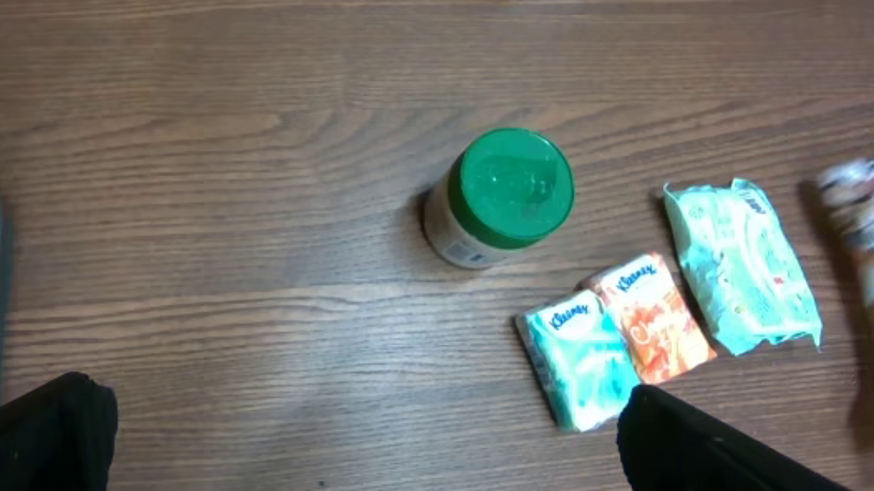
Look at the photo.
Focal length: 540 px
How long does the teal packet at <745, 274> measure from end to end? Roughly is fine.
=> 11cm.
